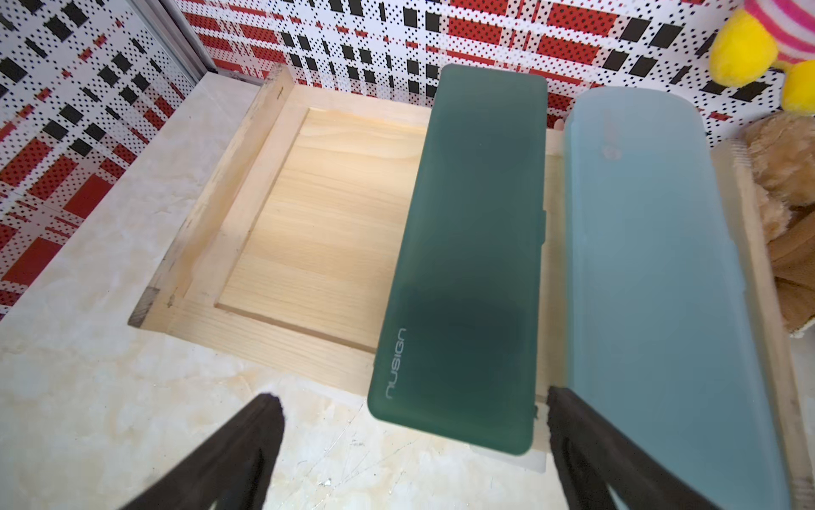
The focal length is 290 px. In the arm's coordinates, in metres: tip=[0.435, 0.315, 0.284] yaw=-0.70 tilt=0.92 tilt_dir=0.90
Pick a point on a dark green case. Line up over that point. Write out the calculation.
Dark green case: pixel (456, 353)
Spot straight below the gripper: (413, 411)
Gap right in the picture ~ 0.020 m
Gap up in the picture ~ 0.022 m
Picture right, in the arm's axes = (cos(yaw), sin(yaw)) = (cos(-0.70), sin(-0.70)) = (0.765, -0.644)
Picture up, in the arm's axes = (-sin(yaw), cos(yaw)) = (0.644, 0.765)
Move = gap right * picture right + gap up * picture up = 0.020 * (0.765, -0.644) + 0.022 * (0.644, 0.765) = (0.029, 0.004) m
New position = tip + move = (0.435, 0.315) + (0.029, 0.004) = (0.464, 0.319) m
Length of the move = sqrt(0.029**2 + 0.004**2) = 0.029 m
Lined up before the move (within 0.02 m)? 0.029 >= 0.02, so no
